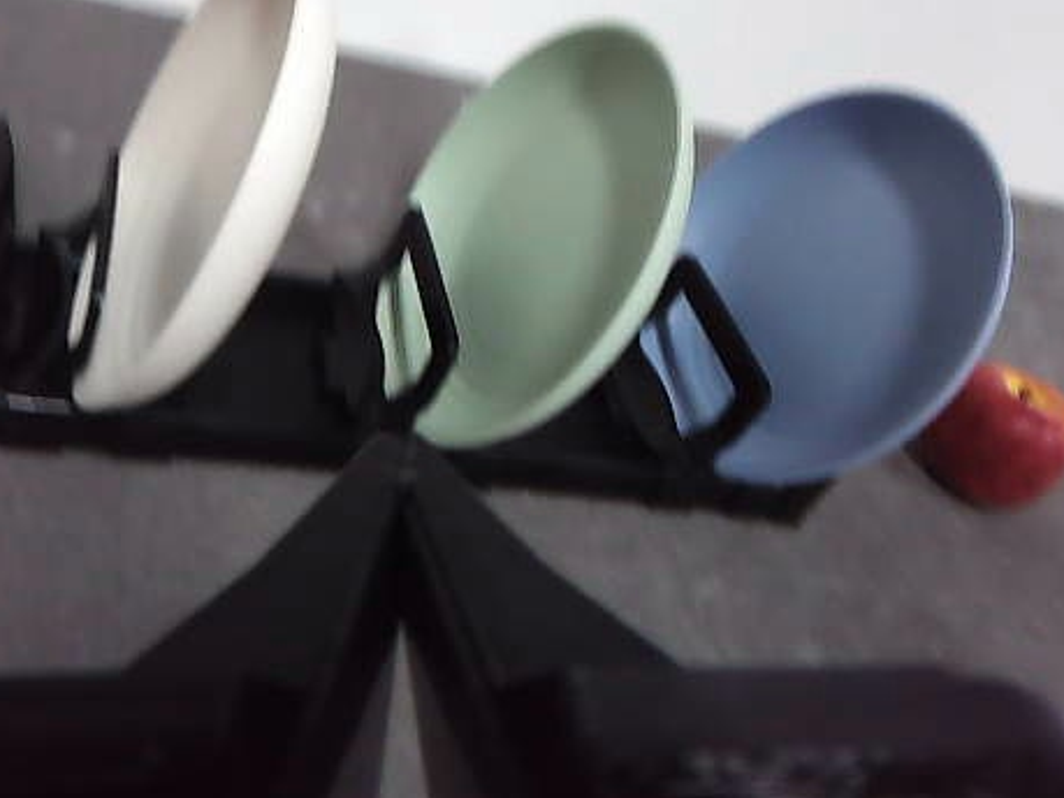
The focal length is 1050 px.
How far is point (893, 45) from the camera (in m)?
0.852
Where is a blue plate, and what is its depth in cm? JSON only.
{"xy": [844, 281], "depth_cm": 50.5}
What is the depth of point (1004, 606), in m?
0.518
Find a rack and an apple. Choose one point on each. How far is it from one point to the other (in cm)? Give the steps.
Rack: at (290, 381), depth ≈ 48.2 cm
Apple: at (1007, 437), depth ≈ 54.4 cm
Gap across the image ≈ 36.4 cm
Depth gap = 54.4 - 48.2 = 6.2 cm
Straight-line distance = √(gap across the image² + depth gap²) = √(36.4² + 6.2²) = 36.9 cm
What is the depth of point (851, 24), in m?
0.835
